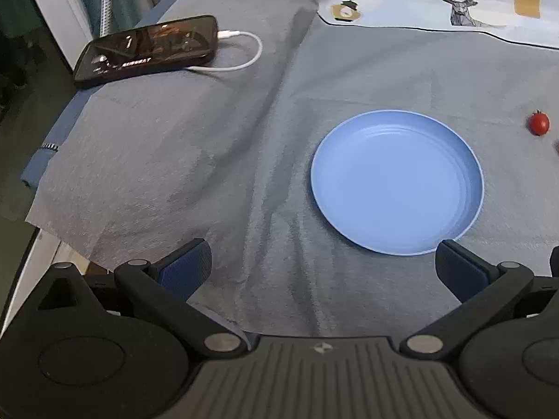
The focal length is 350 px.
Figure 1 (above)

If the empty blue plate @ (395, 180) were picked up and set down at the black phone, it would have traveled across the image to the left.
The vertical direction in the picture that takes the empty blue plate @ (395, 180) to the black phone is up.
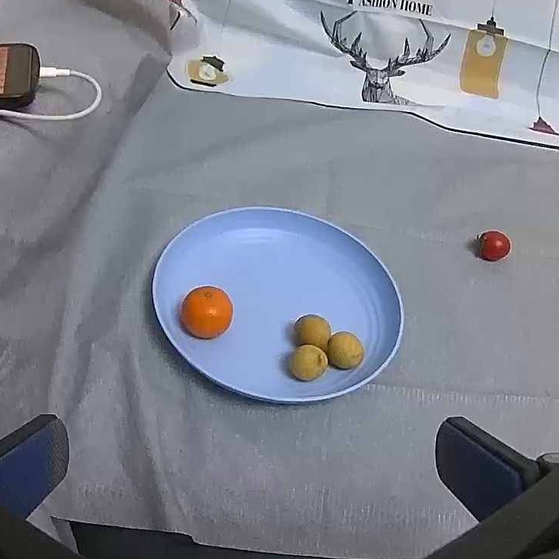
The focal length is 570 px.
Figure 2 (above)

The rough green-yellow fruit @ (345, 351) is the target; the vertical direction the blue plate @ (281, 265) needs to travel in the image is down.
